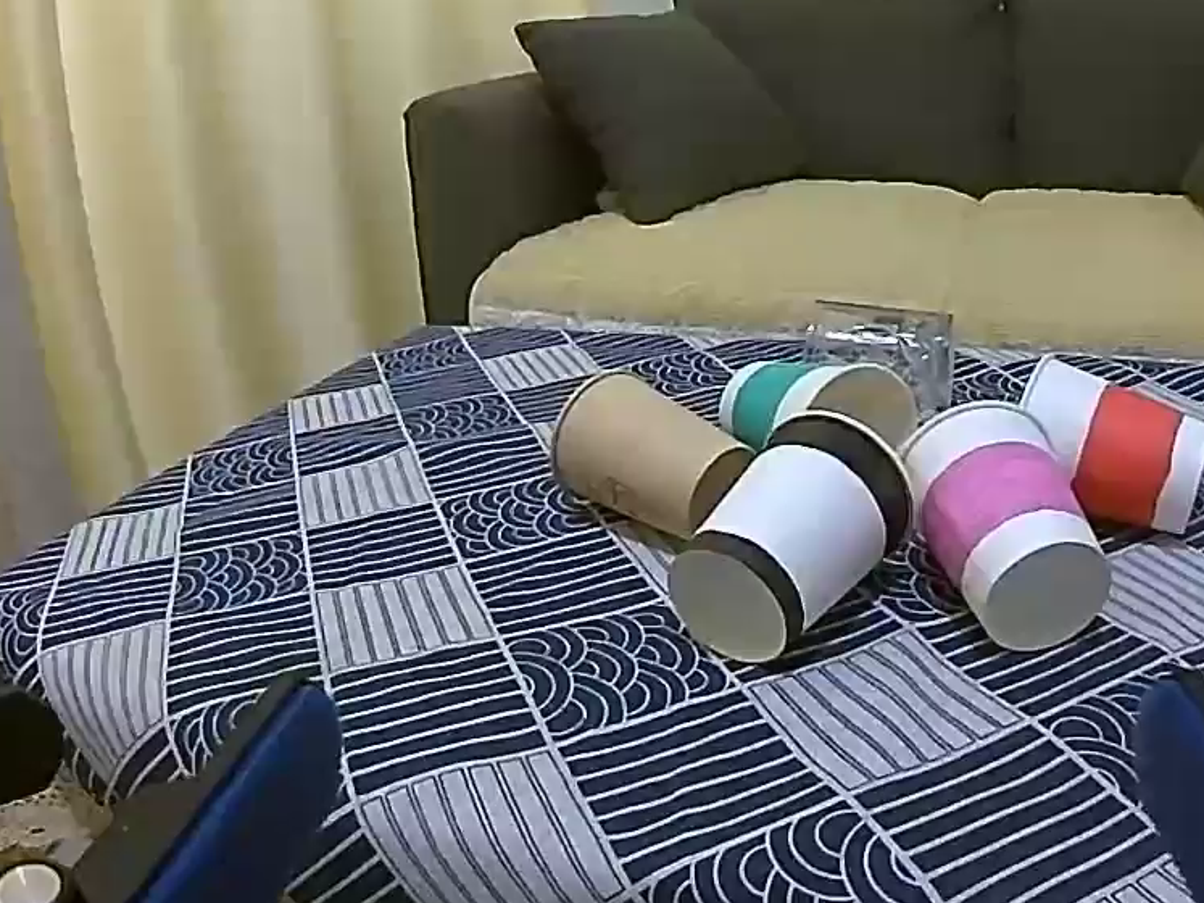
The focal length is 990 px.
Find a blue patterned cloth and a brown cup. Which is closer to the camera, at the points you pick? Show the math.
Blue patterned cloth: at (863, 874), depth ~ 26.6 cm
Brown cup: at (629, 444), depth ~ 46.6 cm
Compare the depths: 26.6 < 46.6
Closer: blue patterned cloth
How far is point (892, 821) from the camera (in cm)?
28.5
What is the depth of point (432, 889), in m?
0.30
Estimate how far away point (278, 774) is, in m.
0.10
